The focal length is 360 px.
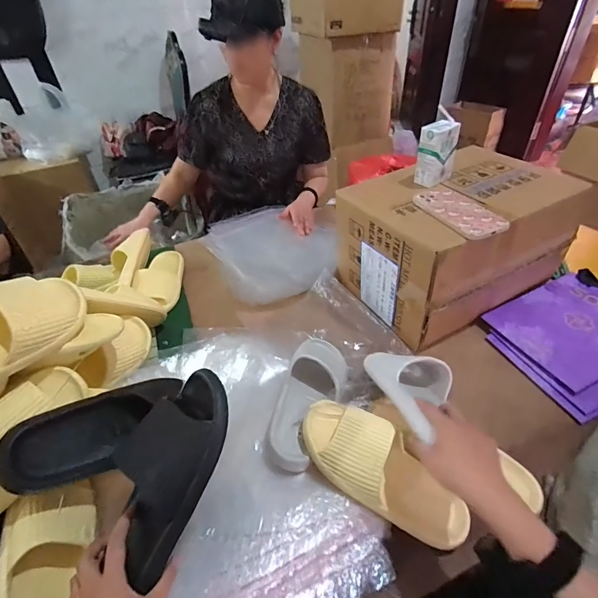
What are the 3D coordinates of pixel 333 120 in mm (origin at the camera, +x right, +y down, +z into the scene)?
(178, -935, 1873)

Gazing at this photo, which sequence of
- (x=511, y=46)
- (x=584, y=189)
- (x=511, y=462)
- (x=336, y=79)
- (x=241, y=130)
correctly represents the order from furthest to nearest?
(x=511, y=46) > (x=336, y=79) > (x=241, y=130) > (x=584, y=189) > (x=511, y=462)

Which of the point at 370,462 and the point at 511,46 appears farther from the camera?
the point at 511,46

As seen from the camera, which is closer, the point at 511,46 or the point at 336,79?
the point at 336,79

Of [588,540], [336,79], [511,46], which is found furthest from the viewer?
[511,46]

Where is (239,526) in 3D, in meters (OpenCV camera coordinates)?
(-0.075, 0.289, 0.454)

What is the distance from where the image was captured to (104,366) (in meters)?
0.568

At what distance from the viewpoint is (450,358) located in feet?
2.191

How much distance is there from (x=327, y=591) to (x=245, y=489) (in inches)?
5.98

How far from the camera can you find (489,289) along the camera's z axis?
0.668 meters

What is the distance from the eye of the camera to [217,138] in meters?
1.084

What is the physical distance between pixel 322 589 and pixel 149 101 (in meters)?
2.344

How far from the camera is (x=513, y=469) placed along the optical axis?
0.517 metres

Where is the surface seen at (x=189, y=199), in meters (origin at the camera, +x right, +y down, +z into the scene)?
(-0.386, -0.350, 1.256)

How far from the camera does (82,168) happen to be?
199.1cm

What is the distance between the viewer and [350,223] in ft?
2.335

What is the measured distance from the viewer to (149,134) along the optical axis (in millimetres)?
2003

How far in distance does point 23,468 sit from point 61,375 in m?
0.124

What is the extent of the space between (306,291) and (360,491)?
45.5 cm

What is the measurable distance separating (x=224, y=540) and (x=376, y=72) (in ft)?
6.266

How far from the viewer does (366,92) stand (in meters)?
1.730

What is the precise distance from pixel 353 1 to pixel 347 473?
71.12 inches

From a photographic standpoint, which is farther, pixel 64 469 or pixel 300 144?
pixel 300 144
